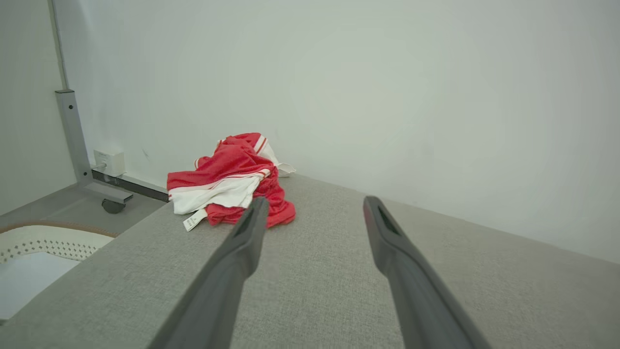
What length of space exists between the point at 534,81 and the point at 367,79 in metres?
0.367

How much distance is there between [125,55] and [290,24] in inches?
20.43

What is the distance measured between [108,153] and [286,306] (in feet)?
3.057

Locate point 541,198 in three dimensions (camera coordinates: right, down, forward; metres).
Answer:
(0.595, 0.076, 0.589)

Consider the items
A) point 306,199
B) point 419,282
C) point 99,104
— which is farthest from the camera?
point 99,104

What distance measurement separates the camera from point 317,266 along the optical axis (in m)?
0.264

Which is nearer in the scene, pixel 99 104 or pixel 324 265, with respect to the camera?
pixel 324 265

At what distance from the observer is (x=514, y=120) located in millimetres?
544

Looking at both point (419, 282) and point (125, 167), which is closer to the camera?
point (419, 282)

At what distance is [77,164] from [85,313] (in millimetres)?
804

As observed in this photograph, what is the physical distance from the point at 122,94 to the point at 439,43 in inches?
35.89

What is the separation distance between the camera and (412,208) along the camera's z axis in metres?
0.447

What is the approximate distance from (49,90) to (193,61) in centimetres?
40.3

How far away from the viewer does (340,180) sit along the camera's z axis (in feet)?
2.242

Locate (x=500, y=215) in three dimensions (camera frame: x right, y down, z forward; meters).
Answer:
(0.513, 0.126, 0.628)

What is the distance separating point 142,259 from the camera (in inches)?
9.60

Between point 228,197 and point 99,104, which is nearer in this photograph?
point 228,197

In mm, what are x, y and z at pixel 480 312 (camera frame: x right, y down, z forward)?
(179, 151, 243)

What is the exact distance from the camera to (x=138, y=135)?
2.590 ft

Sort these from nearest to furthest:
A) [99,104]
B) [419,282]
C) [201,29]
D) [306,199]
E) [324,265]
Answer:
[419,282], [324,265], [306,199], [201,29], [99,104]

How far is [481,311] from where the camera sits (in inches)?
9.61

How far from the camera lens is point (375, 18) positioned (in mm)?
533

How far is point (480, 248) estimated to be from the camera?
35.6cm
